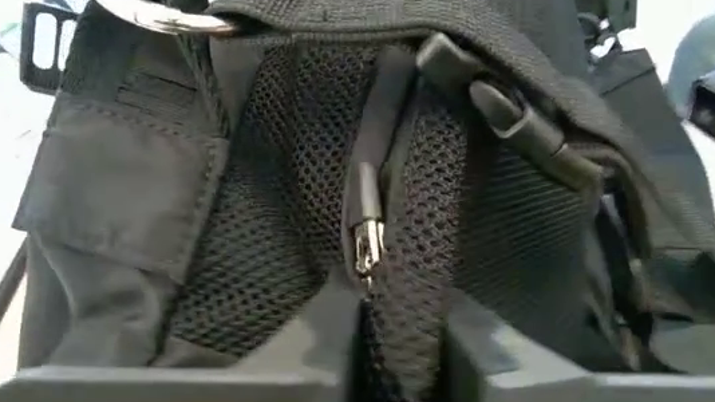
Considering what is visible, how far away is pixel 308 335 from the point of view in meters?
0.07

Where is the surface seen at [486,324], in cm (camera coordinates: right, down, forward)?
(2.2, 2.1, 7.3)

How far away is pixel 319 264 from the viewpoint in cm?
10.8

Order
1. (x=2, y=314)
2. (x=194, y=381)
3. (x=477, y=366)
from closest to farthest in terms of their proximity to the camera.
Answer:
1. (x=194, y=381)
2. (x=477, y=366)
3. (x=2, y=314)

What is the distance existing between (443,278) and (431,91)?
46 mm

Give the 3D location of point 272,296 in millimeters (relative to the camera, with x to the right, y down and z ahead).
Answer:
(-21, 24, 108)

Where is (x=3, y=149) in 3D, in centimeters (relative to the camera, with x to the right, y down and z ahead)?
(-258.7, -37.7, 307.5)

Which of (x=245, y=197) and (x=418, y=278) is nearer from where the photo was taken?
(x=418, y=278)

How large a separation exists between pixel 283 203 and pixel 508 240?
0.06 metres

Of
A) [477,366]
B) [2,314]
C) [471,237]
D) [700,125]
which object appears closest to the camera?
[477,366]

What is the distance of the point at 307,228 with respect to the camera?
0.11 meters

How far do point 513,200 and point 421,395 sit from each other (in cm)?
6.3

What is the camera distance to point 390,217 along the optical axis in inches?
3.59

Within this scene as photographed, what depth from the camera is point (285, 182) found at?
0.376 ft

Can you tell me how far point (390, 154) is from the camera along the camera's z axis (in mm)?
102

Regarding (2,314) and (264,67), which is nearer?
(264,67)

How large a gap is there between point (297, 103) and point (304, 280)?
0.05 meters

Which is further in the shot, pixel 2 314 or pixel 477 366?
pixel 2 314

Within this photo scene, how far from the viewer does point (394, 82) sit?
109mm

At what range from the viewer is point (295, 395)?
0.111ft

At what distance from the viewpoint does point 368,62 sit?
113 mm

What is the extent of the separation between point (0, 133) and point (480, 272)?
3.92m

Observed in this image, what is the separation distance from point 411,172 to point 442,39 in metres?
0.03
